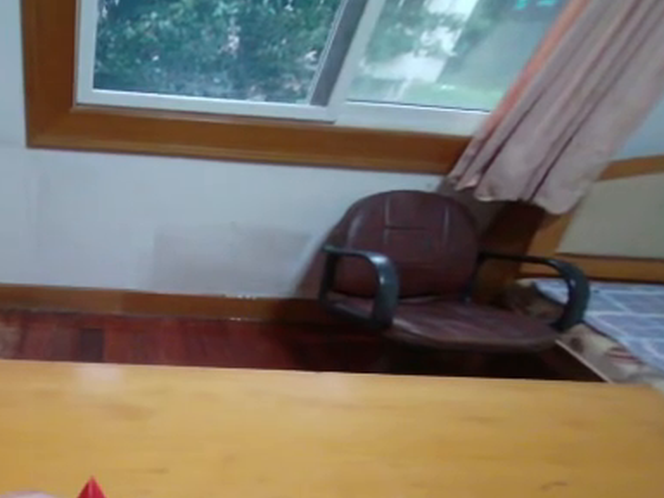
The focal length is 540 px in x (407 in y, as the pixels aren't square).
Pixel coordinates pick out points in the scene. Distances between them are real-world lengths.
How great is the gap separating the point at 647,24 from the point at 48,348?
1.869 metres

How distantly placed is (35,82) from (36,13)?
185mm

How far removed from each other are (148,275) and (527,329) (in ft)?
3.756

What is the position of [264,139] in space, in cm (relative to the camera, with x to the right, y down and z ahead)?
(-21.1, -41.7, 181.2)

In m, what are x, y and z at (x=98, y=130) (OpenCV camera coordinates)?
(-0.642, -0.460, 1.595)

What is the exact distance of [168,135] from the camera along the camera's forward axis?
1689 millimetres

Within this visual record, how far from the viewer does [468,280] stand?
200.2 cm

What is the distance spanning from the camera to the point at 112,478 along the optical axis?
0.421 m

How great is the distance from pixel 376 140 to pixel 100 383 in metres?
1.519

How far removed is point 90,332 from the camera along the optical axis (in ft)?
5.673

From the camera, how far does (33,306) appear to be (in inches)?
69.78

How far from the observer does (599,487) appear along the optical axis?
24.20 inches

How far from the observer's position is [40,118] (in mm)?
1509

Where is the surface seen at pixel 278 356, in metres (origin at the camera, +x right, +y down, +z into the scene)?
(-0.158, 0.482, 1.937)

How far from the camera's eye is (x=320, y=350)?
2.038 metres

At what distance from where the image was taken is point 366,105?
6.293ft
